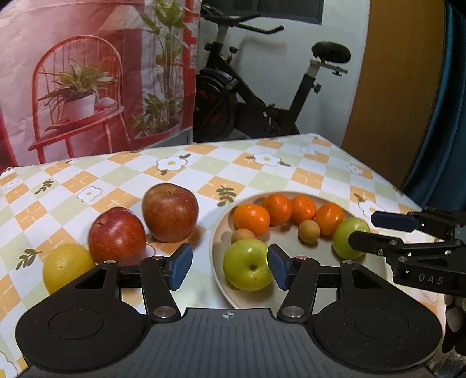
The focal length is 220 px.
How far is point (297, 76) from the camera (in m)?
1.176
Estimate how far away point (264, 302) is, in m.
0.181
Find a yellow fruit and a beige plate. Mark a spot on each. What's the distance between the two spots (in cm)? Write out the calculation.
Yellow fruit: pixel (308, 230), depth ≈ 23.1 cm
Beige plate: pixel (271, 297), depth ≈ 18.6 cm
Difference in the image plane ≈ 7.5 cm
Depth difference = 23.1 - 18.6 = 4.5 cm
Total distance = √(difference in the image plane² + depth difference²) = √(7.5² + 4.5²) = 8.7 cm
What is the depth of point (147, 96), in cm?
91.5
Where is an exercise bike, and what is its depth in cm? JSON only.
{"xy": [219, 113], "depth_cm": 128.9}
